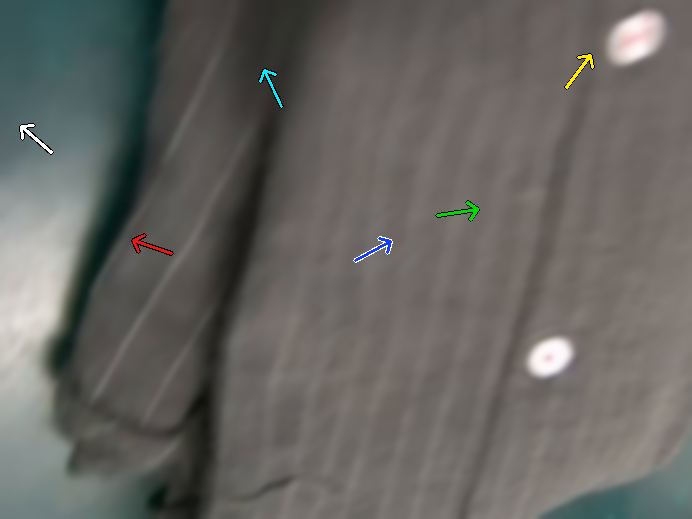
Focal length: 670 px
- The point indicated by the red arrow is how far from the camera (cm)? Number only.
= 14.9
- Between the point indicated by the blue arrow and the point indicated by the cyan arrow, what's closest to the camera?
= point indicated by the cyan arrow
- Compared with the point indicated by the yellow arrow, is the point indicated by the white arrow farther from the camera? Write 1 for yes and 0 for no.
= 0
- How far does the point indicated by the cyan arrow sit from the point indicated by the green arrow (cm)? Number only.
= 6.2
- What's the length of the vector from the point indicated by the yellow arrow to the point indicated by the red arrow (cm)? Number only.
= 11.7
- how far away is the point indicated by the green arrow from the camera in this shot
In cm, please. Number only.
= 16.8
